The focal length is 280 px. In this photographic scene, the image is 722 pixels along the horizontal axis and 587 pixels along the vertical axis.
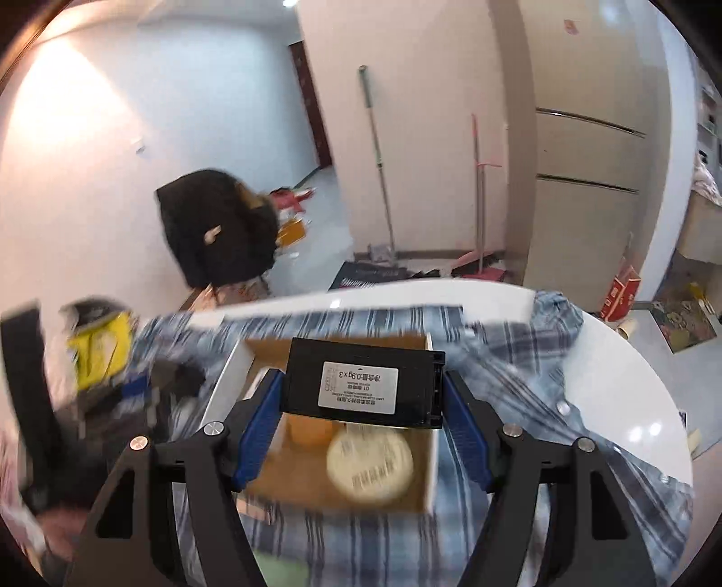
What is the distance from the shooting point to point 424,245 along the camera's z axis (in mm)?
1615

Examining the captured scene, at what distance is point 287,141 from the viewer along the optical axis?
3104 mm

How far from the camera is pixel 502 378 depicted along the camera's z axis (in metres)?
0.25

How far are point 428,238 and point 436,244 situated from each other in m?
0.06

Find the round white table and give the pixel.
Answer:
(632, 384)

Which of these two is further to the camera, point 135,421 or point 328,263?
point 328,263

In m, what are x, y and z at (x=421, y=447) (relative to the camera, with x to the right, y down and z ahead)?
(0.059, 0.139, 0.235)

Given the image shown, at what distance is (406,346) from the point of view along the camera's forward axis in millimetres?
298

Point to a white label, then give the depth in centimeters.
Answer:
(361, 384), 10.9 centimeters

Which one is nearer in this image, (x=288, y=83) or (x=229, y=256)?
(x=229, y=256)

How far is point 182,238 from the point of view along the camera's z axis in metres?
1.23

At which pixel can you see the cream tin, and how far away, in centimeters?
(370, 465), 19.2 centimeters

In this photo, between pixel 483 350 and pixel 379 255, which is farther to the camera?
pixel 379 255

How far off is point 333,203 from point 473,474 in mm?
2926

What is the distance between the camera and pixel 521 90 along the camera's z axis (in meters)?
0.69

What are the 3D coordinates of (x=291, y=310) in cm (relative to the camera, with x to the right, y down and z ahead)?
(-10.8, 1.4, 43.1)

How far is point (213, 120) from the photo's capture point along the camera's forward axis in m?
1.86

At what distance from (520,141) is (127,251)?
7.357 ft

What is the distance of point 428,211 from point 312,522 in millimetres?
1517

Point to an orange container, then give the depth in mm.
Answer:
(312, 429), 253 mm

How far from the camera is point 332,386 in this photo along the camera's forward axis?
109 millimetres
